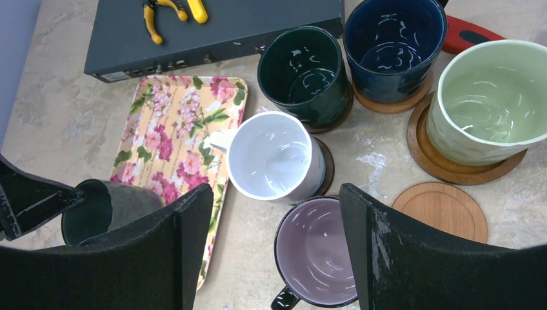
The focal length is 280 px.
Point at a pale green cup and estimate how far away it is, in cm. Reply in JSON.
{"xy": [487, 97], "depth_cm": 27.4}
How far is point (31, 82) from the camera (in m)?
0.613
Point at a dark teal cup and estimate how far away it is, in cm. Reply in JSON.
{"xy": [303, 68], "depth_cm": 33.6}
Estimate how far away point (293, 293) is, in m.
0.232
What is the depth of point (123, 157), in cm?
45.6
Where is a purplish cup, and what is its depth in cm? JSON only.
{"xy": [316, 252], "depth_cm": 31.5}
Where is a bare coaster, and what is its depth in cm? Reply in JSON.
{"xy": [440, 212], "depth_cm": 28.6}
